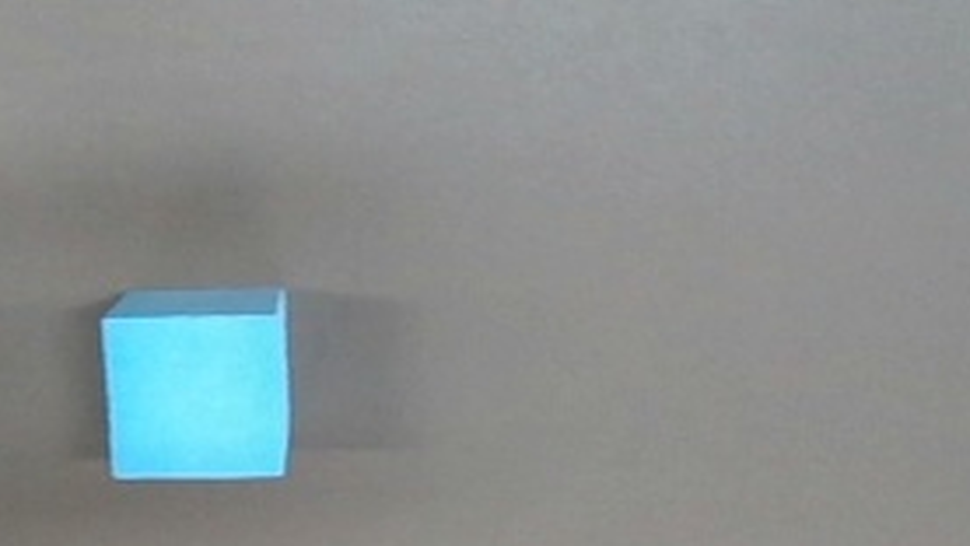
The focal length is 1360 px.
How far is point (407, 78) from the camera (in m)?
0.505
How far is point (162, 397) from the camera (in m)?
0.473
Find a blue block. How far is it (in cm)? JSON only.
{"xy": [197, 358], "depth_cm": 47.1}
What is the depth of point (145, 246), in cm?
51.6
